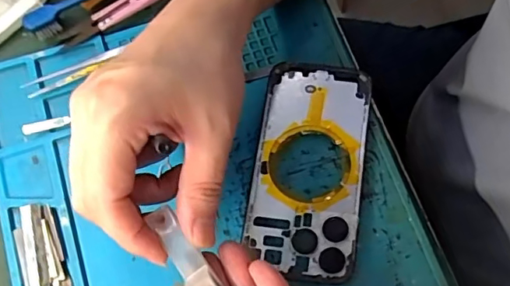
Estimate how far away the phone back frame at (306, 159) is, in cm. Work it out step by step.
Opposite edges: (319, 64), (295, 280)
Physical size ≈ 14.3 cm
Size in pixels = √((319 - 295)² + (280 - 64)²) = 217 px
Focal length ≈ 500 px
Distance from the camera = focal length · physical size / size in pixels = 500 · 14.3 / 217 = 32.9 cm
